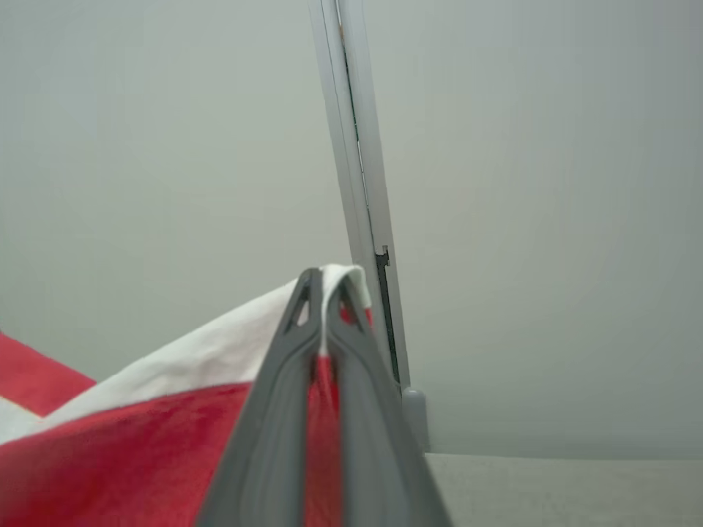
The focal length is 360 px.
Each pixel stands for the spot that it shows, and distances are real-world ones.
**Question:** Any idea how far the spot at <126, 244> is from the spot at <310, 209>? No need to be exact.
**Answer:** Around 39 centimeters, point to point.

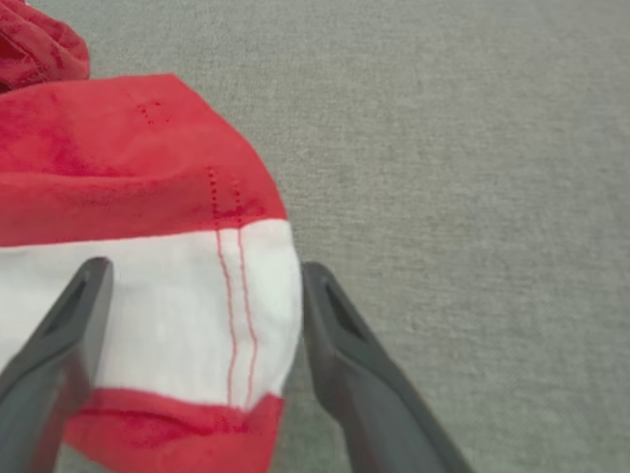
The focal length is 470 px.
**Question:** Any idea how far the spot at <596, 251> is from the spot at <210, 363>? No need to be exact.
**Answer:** Around 11 centimeters, point to point.

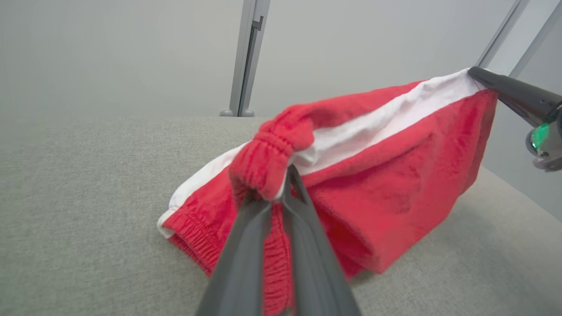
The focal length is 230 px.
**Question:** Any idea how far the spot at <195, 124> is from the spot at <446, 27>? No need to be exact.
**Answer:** Around 95 centimeters, point to point.

